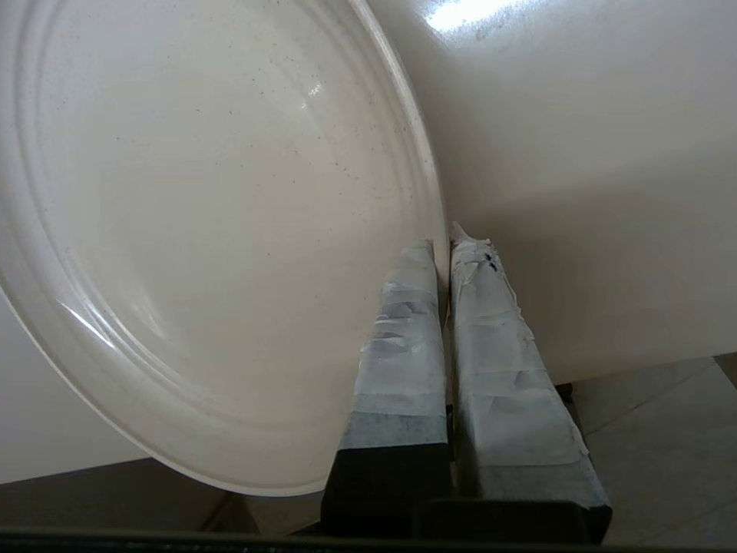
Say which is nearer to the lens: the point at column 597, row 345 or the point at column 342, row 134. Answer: point at column 342, row 134
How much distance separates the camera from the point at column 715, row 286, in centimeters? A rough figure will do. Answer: 16
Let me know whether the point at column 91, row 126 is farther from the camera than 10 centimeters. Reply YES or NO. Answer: YES
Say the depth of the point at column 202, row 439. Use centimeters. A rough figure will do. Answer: 20
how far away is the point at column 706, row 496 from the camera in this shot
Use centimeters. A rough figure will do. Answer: 112
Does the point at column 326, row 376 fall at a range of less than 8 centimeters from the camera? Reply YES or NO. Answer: NO
